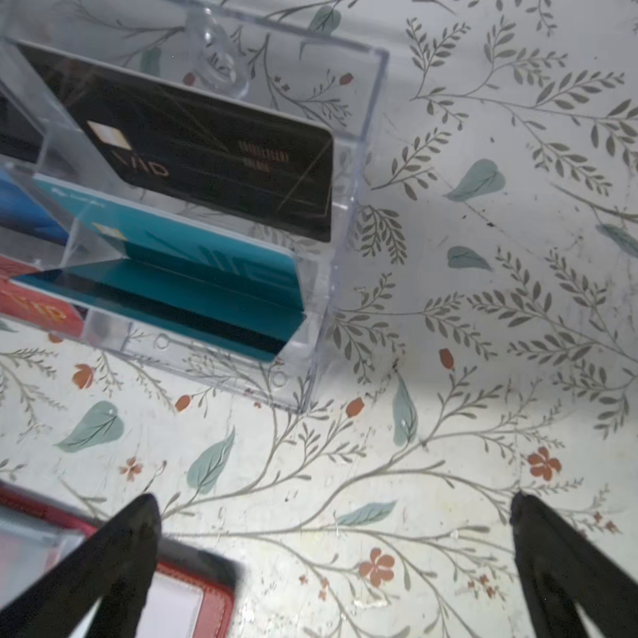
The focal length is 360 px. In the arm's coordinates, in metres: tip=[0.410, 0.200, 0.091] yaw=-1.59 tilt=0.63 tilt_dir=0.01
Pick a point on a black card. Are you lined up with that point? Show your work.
Black card: at (223, 160)
Going straight down, the gripper lands at: (338, 451)
Error right in the image ≈ -0.034 m
Error up in the image ≈ 0.093 m
Image right, in the arm's axes = (cos(yaw), sin(yaw)) = (cos(-1.59), sin(-1.59)) = (-0.019, -1.000)
Image up, in the arm's axes = (-sin(yaw), cos(yaw)) = (1.000, -0.019)
Move = error right · image right + error up · image up = -0.034 · (-0.019, -1.000) + 0.093 · (1.000, -0.019) = (0.094, 0.032) m
Goal = tip + move = (0.410, 0.200) + (0.094, 0.032) = (0.504, 0.232) m
Distance to move = √(0.094² + 0.032²) = 0.099 m
Lined up (within 0.02 m)? 0.099 ≥ 0.02, so no
